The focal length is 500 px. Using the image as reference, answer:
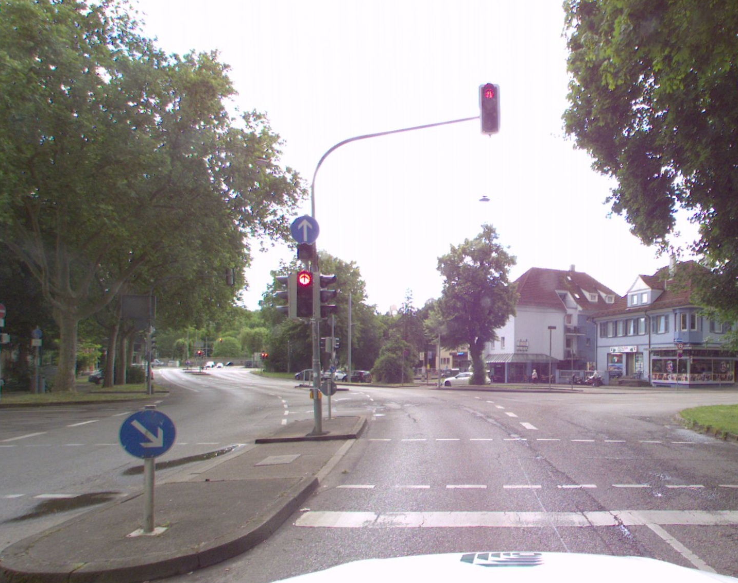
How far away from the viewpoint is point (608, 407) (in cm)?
1755

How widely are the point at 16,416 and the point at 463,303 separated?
2629 centimetres

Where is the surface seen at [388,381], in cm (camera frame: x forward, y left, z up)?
(4413, -186, -774)

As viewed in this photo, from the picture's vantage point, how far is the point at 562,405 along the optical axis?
18.8m

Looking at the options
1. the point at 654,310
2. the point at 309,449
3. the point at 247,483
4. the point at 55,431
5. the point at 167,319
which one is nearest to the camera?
the point at 247,483

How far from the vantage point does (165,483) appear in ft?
22.4

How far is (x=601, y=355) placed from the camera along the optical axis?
48977 mm

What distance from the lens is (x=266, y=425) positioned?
46.6 ft

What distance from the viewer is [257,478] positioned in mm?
6544

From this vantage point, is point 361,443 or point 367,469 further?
point 361,443

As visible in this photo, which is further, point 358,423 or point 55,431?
point 55,431

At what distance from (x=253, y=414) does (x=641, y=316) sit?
39.4m

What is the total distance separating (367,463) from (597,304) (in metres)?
56.9

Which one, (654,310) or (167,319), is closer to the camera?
(654,310)

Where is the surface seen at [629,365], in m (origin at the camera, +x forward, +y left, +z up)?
(44.96, -25.73, -6.94)

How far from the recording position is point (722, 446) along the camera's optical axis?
26.6 ft

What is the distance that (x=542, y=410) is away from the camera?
16136 mm

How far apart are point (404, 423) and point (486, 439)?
3.91m

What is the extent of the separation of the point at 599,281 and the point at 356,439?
197ft

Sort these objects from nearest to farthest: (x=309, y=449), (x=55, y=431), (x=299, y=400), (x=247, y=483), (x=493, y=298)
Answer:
1. (x=247, y=483)
2. (x=309, y=449)
3. (x=55, y=431)
4. (x=299, y=400)
5. (x=493, y=298)

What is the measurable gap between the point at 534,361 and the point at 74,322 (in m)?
49.2

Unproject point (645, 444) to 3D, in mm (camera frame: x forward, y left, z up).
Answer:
(8545, -5347, -2876)

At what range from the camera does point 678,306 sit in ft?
126
